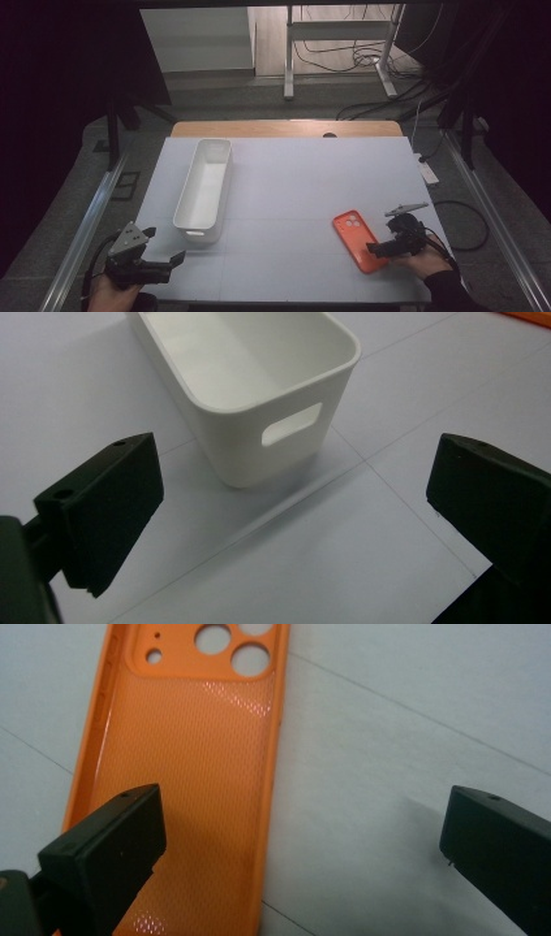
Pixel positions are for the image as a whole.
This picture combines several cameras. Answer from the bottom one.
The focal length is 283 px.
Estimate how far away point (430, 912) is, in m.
0.097
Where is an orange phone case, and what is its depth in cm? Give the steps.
Location: (195, 755)
Edge pixels: (75, 766), (271, 787)
Size in the image = √((271 − 75)² + (787 − 766)²) = 197 px
Real size ≈ 7.9 cm
Depth = focal length × real size ÷ size in the image = 283 × 7.9 ÷ 197 = 11.3 cm
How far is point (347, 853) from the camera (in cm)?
10.4
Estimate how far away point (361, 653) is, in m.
0.118
